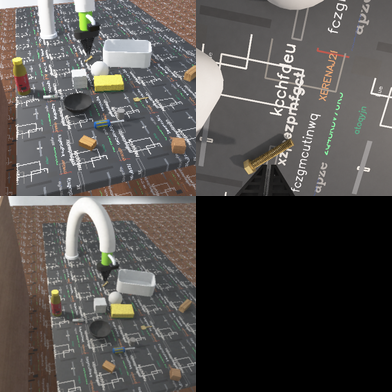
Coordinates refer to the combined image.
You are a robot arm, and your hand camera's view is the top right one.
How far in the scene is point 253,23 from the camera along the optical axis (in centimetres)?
15.9

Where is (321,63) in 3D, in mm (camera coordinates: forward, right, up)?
(170, 25, 31)

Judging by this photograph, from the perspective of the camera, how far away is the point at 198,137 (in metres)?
0.173

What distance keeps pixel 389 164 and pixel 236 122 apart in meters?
0.155

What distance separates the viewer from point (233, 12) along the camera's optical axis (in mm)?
156

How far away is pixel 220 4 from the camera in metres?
0.154

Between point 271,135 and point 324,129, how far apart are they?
51 mm

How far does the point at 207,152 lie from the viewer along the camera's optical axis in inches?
6.94

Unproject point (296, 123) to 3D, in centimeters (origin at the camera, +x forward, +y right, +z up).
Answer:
(17.8, 0.2, -2.4)

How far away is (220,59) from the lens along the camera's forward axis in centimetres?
16.2

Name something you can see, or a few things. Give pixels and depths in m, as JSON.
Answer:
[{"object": "bolt", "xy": [266, 156], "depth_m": 0.172}]

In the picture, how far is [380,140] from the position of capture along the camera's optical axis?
0.614ft

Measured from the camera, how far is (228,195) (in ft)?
0.611

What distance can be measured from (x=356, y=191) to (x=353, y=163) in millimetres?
32
